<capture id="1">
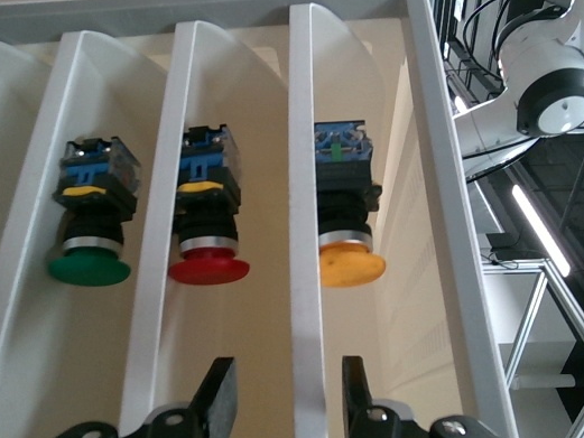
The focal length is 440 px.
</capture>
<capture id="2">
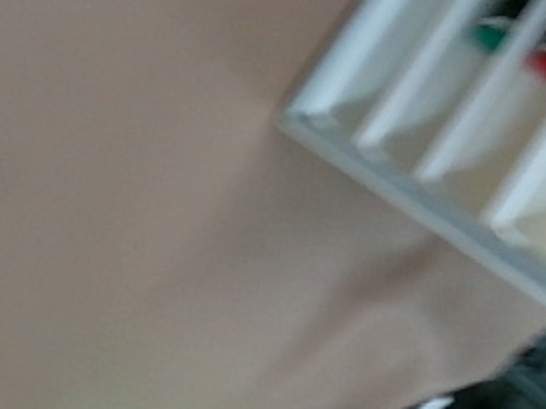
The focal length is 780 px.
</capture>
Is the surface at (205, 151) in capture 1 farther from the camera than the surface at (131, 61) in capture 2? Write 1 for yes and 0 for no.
0
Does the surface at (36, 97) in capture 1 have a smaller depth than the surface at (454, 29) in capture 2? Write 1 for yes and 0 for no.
1
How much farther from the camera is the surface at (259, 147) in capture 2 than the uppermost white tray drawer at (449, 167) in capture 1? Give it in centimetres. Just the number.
42.4
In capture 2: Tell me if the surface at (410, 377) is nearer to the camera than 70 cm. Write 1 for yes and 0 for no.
0
